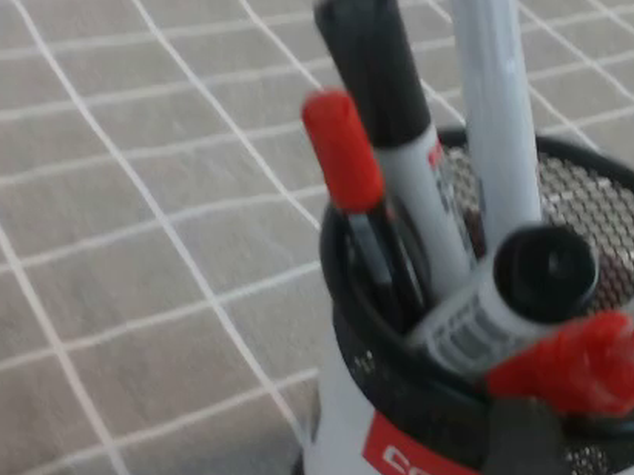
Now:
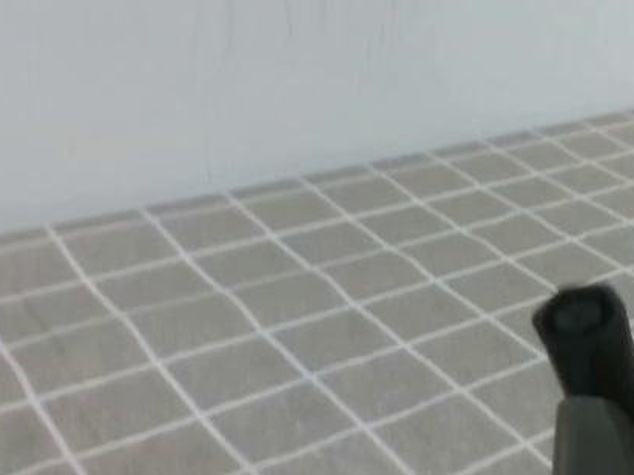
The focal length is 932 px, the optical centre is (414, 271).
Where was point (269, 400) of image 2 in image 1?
[151, 98]
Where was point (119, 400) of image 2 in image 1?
[0, 77]
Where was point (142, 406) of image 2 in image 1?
[22, 86]
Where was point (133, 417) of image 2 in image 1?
[11, 95]
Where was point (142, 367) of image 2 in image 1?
[28, 50]
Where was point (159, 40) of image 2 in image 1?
out of view
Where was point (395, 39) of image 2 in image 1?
out of view
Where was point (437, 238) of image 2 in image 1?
out of view
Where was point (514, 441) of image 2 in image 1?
hidden
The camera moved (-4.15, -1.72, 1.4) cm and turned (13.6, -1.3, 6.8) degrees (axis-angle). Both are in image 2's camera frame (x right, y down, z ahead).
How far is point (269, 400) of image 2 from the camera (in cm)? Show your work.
In image 1: (151, 98)
Lens distortion: small
With the camera's turn undone = (151, 98) rotated by (-13.6, 1.3, -6.8) degrees = (171, 352)
Shift in x = 171 − 269 = -98 px
Pixels from centre = 171 − 414 = -243 px
Depth = (focal length × move right − pixels from centre × move ahead) ÷ shift = (932 × (-4.15) − (-243) × 1.4) ÷ (-98) = (-3867.8 − (-340.2)) ÷ (-98) = -3527.6 ÷ (-98) = 36.0 cm
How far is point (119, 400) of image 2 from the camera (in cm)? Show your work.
In image 1: (0, 77)
Lens distortion: small
With the camera's turn undone = (0, 77) rotated by (-13.6, 1.3, -6.8) degrees = (24, 349)
Shift in x = 24 − 119 = -95 px
Pixels from centre = 24 − 414 = -390 px
Depth = (focal length × move right − pixels from centre × move ahead) ÷ shift = (932 × (-4.15) − (-390) × 1.4) ÷ (-95) = (-3867.8 − (-546)) ÷ (-95) = -3321.8 ÷ (-95) = 35.0 cm
